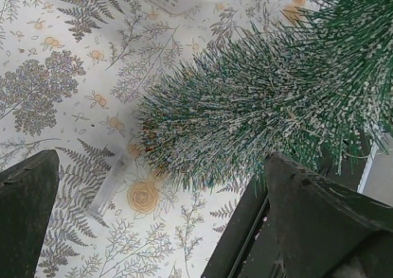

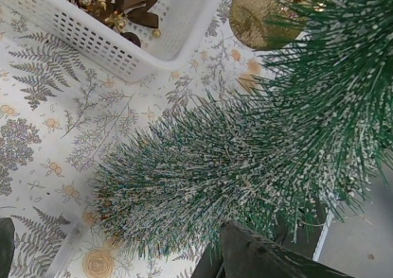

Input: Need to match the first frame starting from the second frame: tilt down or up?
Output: Down.
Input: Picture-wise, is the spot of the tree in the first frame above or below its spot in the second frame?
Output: Above.
